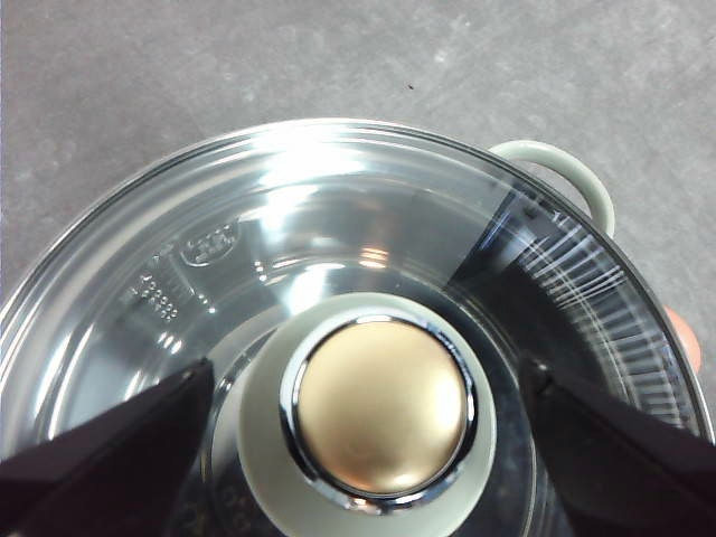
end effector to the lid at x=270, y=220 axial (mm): 95
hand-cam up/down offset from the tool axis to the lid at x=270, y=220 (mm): 15 up
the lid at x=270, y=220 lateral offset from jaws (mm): 41 to the left
